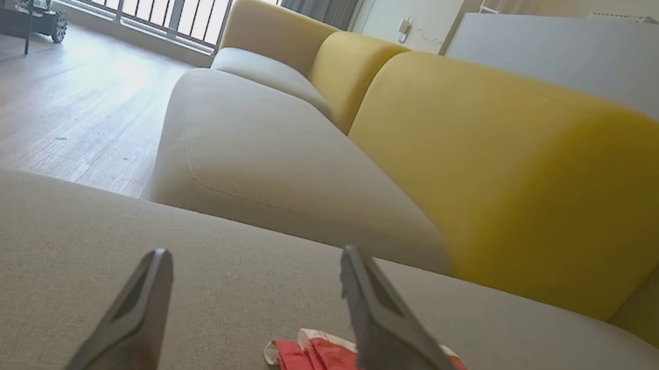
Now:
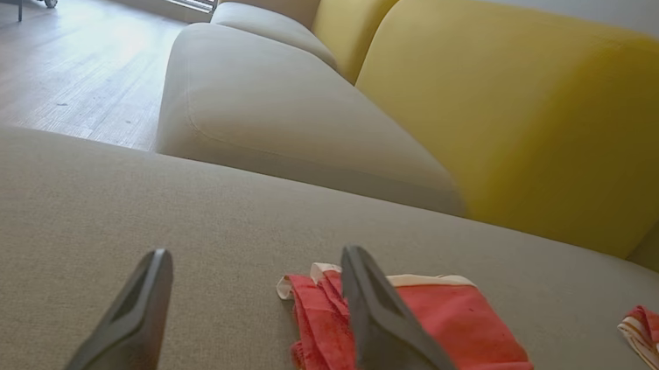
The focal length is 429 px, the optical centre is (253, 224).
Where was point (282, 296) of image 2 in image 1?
[269, 361]
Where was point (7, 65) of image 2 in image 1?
[10, 97]
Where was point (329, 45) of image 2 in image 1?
[325, 95]
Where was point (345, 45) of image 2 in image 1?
[340, 96]
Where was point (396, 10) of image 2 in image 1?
[389, 66]
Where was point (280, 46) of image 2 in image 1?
[278, 94]
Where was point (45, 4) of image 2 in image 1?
[52, 39]
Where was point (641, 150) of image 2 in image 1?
[622, 216]
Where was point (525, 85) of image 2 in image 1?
[511, 148]
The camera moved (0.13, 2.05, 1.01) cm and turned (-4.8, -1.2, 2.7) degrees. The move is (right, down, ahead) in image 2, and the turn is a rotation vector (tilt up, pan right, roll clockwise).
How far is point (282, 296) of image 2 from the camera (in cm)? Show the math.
Match in image 1: (269, 361)
Lens distortion: small
Corrected for the turn = (269, 361) rotated by (4.8, 1.2, -2.7) degrees = (283, 321)
Parallax in y = 321 - 296 = 25 px
Pixels from centre = 321 - 224 = 97 px
Depth = (focal length * move down - pixels from centre * move ahead) / parallax = (429 * 2.05 - 97 * 1.01) / 25 = (879.45 - 97.97) / 25 = 781.48 / 25 = 31.3 cm
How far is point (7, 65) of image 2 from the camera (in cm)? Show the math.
Match in image 1: (10, 97)
Lens distortion: small
Corrected for the turn = (10, 97) rotated by (4.8, 1.2, -2.7) degrees = (9, 70)
Parallax in y = 70 - 65 = 5 px, too small to triangulate
Depth: about 160.8 cm
